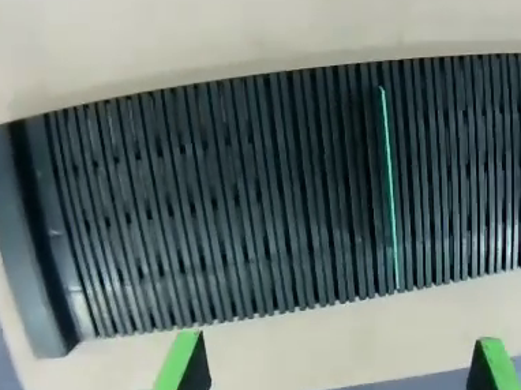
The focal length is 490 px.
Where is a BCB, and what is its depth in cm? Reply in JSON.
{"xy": [392, 191], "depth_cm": 35.2}
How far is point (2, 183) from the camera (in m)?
0.28
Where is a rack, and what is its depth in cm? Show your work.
Pixel: (236, 213)
Edge pixels: (288, 71), (329, 304)
Size in the image = sqrt((329 - 288)^2 + (304 - 71)^2) = 237 px
Physical size ≈ 17.5 cm
Depth = focal length * physical size / size in the image = 490 * 17.5 / 237 = 36.2 cm
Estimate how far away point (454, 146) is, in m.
0.36
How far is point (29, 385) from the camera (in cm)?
36.7
